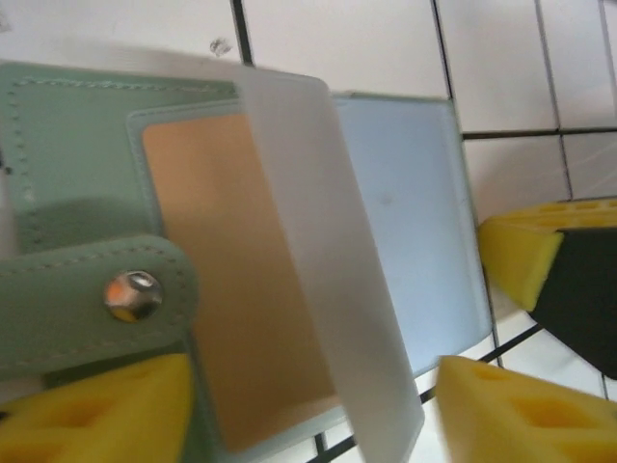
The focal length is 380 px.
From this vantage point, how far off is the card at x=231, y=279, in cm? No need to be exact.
approximately 10 centimetres

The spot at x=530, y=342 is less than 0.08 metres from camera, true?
no

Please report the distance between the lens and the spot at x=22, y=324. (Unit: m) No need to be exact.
approximately 0.07 metres

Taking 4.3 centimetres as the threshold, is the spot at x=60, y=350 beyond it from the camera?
yes

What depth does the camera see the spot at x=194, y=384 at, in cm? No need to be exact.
approximately 10 centimetres

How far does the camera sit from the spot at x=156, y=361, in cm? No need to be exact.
approximately 9 centimetres

